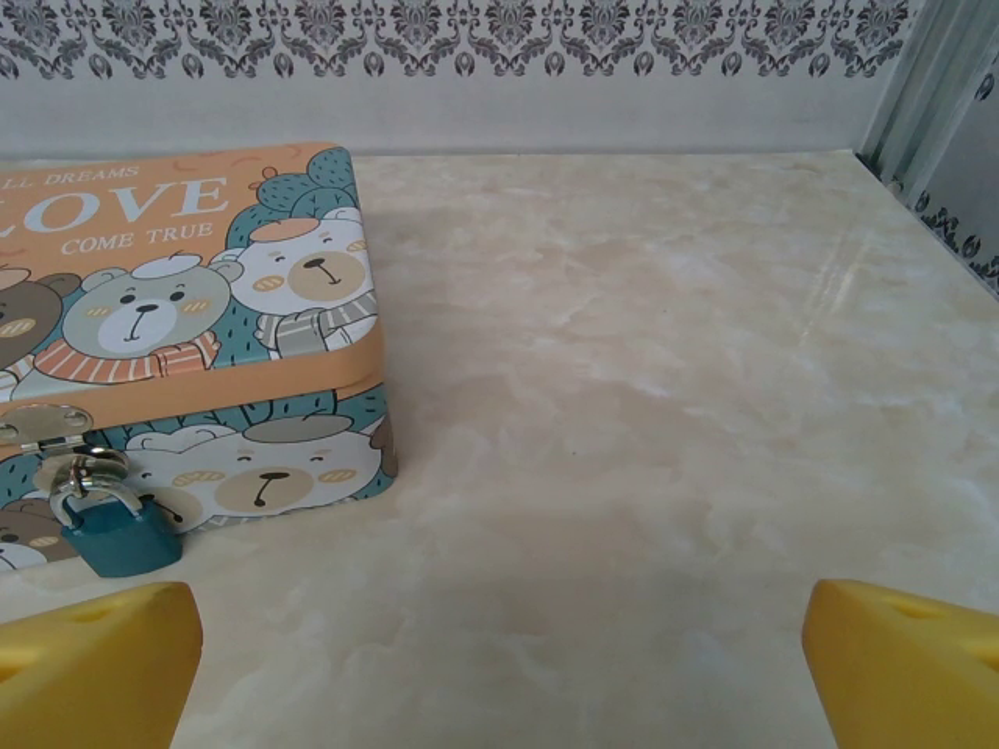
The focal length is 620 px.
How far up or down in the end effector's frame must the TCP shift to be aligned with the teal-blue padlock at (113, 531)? 4 cm down
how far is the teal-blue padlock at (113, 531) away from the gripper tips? 14 cm
